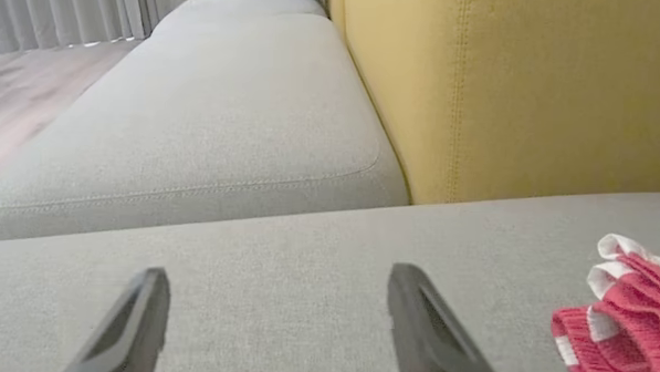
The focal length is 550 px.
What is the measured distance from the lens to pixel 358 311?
335mm

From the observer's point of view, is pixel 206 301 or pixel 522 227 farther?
pixel 522 227

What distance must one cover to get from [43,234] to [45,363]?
0.373 metres

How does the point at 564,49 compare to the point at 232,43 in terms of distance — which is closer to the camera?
the point at 564,49

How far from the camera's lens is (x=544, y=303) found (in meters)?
0.338

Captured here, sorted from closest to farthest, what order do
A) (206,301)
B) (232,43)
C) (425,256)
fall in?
(206,301) → (425,256) → (232,43)

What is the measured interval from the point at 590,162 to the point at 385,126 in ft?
1.043

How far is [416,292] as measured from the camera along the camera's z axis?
9.9 centimetres

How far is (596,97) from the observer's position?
0.556 meters

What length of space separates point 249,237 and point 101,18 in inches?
144.72

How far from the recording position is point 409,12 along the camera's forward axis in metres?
0.658

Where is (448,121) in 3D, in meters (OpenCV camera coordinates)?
(0.121, -0.066, 0.591)

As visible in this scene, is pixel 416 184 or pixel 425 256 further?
pixel 416 184

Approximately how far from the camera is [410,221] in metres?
0.458

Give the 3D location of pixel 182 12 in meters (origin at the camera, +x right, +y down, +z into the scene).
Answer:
(-0.515, -0.602, 1.923)

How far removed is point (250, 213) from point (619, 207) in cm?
37.0

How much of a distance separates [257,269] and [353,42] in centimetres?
95.4

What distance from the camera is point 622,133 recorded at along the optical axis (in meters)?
0.574

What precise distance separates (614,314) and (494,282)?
4.07 inches

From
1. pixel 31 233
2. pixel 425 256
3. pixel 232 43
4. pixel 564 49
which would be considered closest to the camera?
pixel 425 256

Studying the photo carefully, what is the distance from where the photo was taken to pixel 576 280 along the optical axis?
14.21 inches

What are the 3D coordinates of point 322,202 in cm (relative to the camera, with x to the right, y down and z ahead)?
(-1.0, 1.9, 64.5)

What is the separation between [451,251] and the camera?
0.400m
